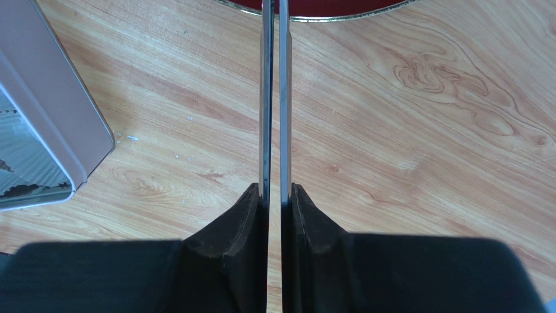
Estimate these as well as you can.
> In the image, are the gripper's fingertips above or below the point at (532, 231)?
above
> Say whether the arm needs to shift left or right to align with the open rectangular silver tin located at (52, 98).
left
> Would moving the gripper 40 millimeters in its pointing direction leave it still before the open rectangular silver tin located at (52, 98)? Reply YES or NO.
YES
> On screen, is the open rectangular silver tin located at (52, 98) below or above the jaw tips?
above
